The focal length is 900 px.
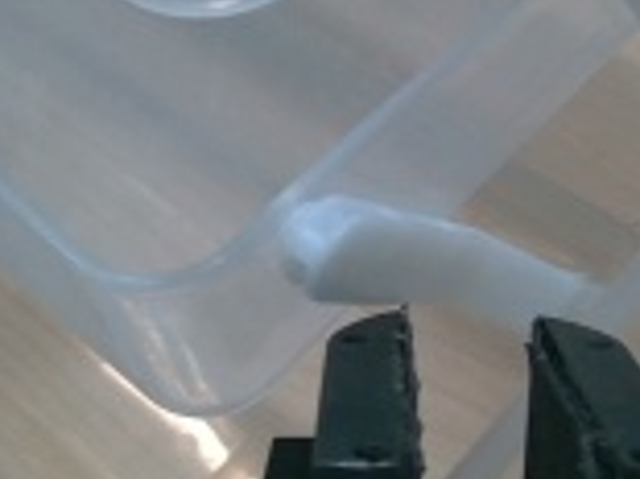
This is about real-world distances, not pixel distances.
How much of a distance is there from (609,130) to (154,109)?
145mm

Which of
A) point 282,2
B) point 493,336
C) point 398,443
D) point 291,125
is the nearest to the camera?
point 398,443

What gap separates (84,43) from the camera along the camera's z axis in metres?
0.321

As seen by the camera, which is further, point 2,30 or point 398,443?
point 2,30

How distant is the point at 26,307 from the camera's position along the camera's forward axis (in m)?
0.255

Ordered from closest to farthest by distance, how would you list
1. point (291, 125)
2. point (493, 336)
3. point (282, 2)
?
1. point (493, 336)
2. point (291, 125)
3. point (282, 2)

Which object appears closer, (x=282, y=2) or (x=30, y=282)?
(x=30, y=282)

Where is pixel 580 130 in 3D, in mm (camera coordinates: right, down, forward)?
(83, -34, 283)

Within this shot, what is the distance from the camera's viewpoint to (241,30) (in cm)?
32.0

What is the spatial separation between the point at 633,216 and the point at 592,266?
0.92 inches

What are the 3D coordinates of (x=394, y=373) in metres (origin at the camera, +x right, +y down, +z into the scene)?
(0.008, 0.014, 0.094)

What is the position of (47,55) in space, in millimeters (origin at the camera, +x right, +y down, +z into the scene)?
(-91, -61, 318)

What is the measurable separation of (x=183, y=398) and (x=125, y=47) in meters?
0.140

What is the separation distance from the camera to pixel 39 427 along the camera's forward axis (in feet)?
0.758

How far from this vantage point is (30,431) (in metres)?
0.230

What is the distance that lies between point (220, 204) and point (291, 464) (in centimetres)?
18.8

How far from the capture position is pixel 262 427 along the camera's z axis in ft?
0.741

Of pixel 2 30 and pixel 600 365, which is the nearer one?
pixel 600 365

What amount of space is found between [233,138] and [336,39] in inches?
2.17

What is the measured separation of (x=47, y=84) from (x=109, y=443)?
13.6 centimetres

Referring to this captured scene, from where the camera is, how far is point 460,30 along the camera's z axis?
12.36 inches

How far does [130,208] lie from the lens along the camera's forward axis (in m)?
0.273

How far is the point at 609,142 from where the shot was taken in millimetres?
280
